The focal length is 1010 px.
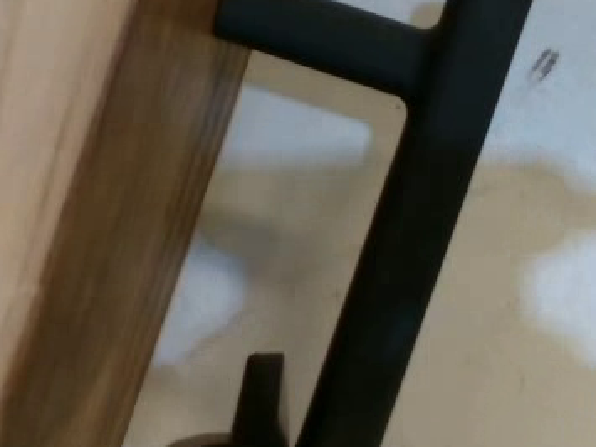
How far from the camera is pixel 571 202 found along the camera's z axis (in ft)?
0.819

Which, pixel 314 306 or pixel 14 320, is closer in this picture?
pixel 14 320

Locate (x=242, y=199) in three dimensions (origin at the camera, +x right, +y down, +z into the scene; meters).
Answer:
(-0.014, -0.006, 0.258)

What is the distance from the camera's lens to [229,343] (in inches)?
10.18

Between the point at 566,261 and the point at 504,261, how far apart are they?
0.050ft

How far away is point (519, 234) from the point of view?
0.251 m

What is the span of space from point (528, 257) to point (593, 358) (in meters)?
0.029

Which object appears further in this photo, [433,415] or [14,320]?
[433,415]

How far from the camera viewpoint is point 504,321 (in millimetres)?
252

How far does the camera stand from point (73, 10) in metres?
0.120

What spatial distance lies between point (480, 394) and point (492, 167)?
0.186 ft

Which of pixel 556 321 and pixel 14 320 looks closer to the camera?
pixel 14 320

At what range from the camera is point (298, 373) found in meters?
0.257

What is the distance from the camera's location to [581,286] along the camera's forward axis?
250 millimetres

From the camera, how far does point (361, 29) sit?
0.575 ft

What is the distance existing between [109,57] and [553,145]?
0.506 ft

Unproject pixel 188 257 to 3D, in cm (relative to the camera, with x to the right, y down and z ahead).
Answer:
(-2.8, 0.9, 25.9)

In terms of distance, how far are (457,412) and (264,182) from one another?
0.247ft

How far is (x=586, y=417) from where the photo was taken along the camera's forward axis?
0.822 ft

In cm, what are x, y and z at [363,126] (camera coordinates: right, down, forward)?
(1.6, -2.4, 25.4)

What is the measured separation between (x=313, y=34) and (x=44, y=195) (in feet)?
0.221
